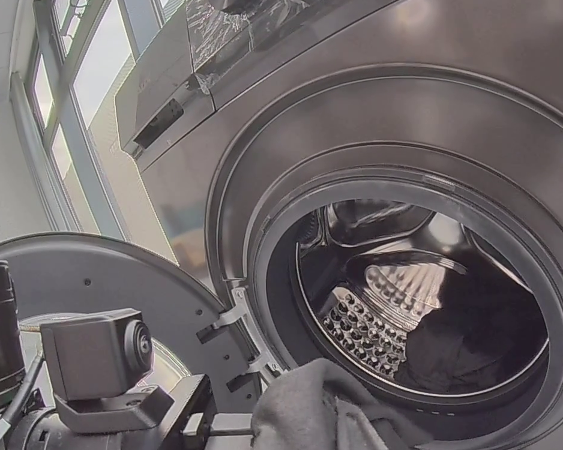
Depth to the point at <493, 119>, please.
Depth: 14.6 cm.
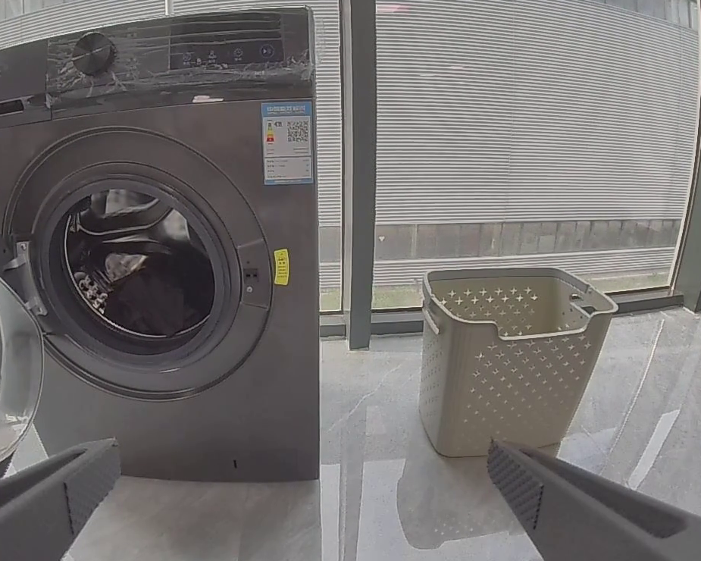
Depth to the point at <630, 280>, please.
Depth: 145.7 cm.
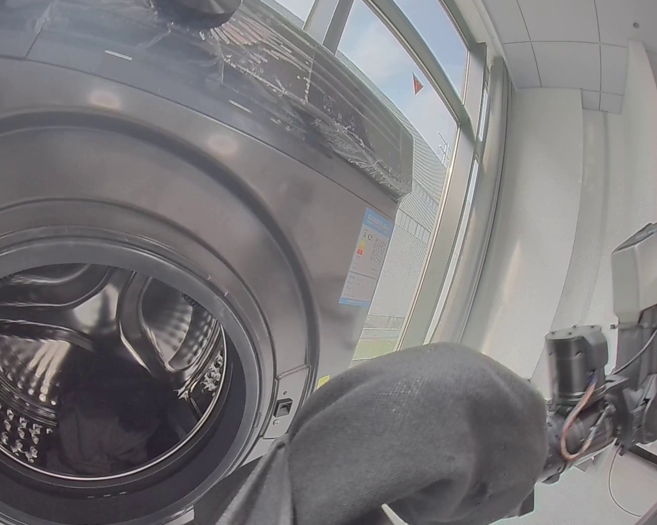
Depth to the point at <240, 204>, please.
Depth: 18.7 cm.
